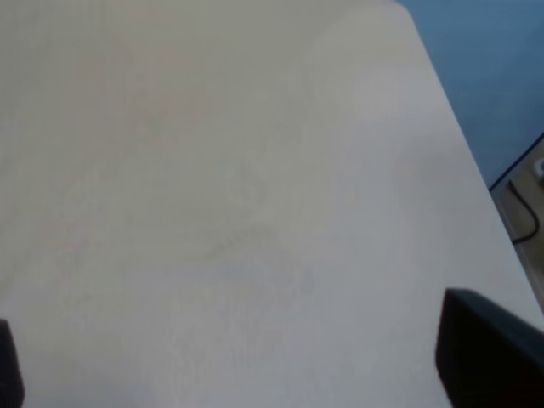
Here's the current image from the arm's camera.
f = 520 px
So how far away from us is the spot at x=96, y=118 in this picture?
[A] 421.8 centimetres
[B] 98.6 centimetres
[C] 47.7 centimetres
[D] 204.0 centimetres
C
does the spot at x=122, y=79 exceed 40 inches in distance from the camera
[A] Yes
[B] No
B
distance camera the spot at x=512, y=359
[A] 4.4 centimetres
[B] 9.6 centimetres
B
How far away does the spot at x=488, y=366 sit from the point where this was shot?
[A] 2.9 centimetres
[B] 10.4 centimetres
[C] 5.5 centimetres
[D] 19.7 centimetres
B
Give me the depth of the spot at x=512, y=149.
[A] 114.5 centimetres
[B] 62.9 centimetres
A
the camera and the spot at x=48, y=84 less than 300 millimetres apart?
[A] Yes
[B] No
B
